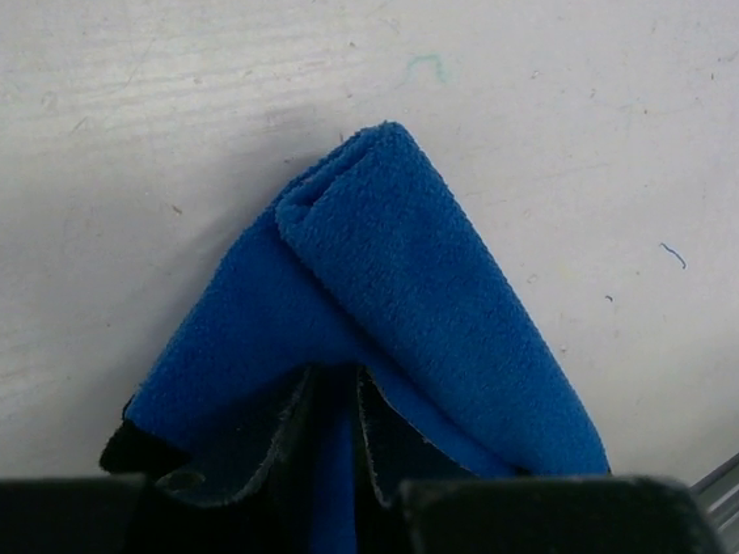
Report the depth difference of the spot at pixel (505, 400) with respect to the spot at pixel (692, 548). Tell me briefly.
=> 117 mm farther.
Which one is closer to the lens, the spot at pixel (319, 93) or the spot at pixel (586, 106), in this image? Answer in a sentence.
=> The closer one is the spot at pixel (319, 93).
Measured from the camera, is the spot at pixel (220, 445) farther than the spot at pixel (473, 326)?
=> No.
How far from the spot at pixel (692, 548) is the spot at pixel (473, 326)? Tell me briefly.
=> About 109 mm apart.
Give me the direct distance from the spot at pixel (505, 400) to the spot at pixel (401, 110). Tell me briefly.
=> Around 91 mm, point to point.
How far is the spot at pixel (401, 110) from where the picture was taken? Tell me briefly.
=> Roughly 155 mm.
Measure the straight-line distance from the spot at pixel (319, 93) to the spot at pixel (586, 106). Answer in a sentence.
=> The distance is about 107 mm.
